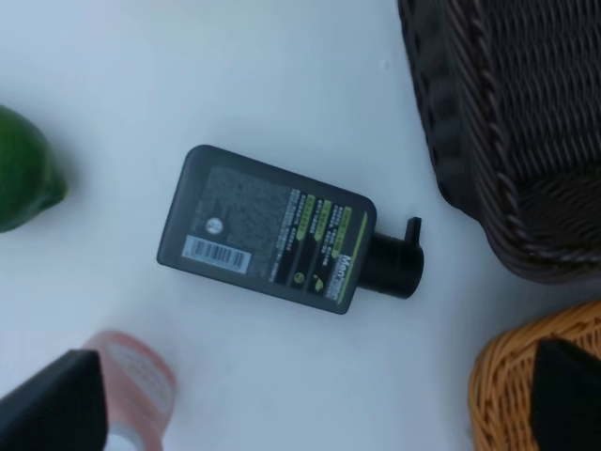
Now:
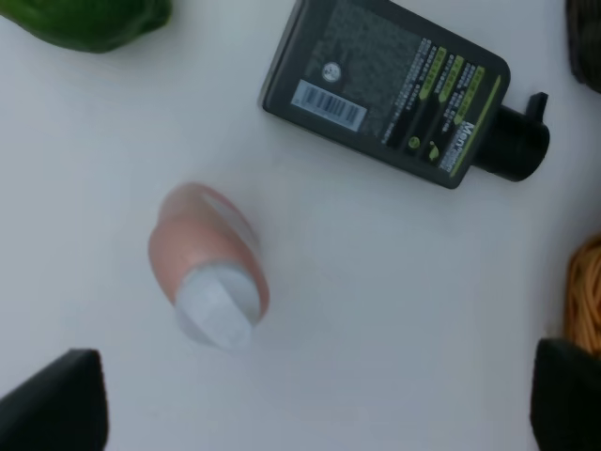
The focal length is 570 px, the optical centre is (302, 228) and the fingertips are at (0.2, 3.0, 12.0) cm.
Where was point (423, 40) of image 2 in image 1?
[293, 191]
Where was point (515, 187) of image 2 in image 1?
[405, 302]
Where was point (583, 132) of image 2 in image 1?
[464, 245]
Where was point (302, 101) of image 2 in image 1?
[192, 253]
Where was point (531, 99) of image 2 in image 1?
[408, 224]
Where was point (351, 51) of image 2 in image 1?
[230, 206]
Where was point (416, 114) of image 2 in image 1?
[296, 253]
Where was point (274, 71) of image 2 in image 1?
[164, 230]
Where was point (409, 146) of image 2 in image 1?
[295, 281]
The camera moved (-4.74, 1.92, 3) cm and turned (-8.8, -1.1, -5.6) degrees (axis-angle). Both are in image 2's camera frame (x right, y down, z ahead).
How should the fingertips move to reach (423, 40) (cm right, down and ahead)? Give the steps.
Match in image 1: (293, 191)
Lens distortion: small
Without the rotation = (293, 191) rotated by (8.8, 1.1, 5.6) degrees = (312, 101)
Parallax in x = 312 - 423 = -111 px
Pixels from centre = 312 - 302 = 10 px
Depth = (focal length * move right - pixels from centre * move ahead) / parallax = (570 * (-4.74) - 10 * 3) / (-111) = (-2701.8 - 30) / (-111) = -2731.8 / (-111) = 24.6 cm
Right of the camera = (x - centre x) * depth / focal length = (423 - 302) * 24.6 / 570 = 5.2 cm
Down from the camera = (y - centre y) * depth / focal length = (40 - 228) * 24.6 / 570 = -8.1 cm
From the fingertips = (right, down, depth) - fingertips = (5.2, -8.1, 24.6) - (0.2, 3.0, 12.0) = (5.0, -11.1, 12.6) cm
Between the fingers? no
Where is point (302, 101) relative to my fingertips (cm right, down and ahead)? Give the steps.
Match in image 1: (192, 253)
Lens distortion: small
Without the rotation = (192, 253) rotated by (8.8, 1.1, 5.6) degrees = (205, 155)
Parallax in x = 205 - 302 = -97 px
Pixels from centre = 205 - 302 = -97 px
Depth = (focal length * move right - pixels from centre * move ahead) / parallax = (570 * (-4.74) - (-97) * 3) / (-97) = (-2701.8 - (-291)) / (-97) = -2410.8 / (-97) = 24.9 cm
Right of the camera = (x - centre x) * depth / focal length = (302 - 302) * 24.9 / 570 = 0.0 cm
Down from the camera = (y - centre y) * depth / focal length = (101 - 228) * 24.9 / 570 = -5.5 cm
From the fingertips = (right, down, depth) - fingertips = (0.0, -5.5, 24.9) - (0.2, 3.0, 12.0) = (-0.2, -8.5, 12.9) cm
Between the fingers? no
